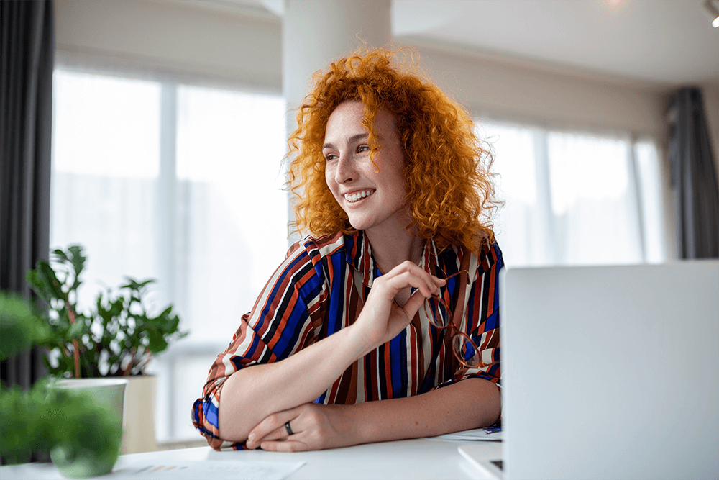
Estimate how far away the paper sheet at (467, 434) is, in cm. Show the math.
Endpoints: (432, 437), (502, 437)
Physical size ≈ 11.9 cm
Size in the image = 502 - 432 = 70 px
Focal length ≈ 550 px
Distance = focal length · physical size / size in the image = 550 · 11.9 / 70 = 93.5 cm
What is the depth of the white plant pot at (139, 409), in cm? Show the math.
Endpoints: (138, 375), (139, 452)
Physical size ≈ 30.8 cm
Size in the image = √((139 - 138)² + (452 - 375)²) = 77 px
Distance = focal length · physical size / size in the image = 550 · 30.8 / 77 = 220.0 cm
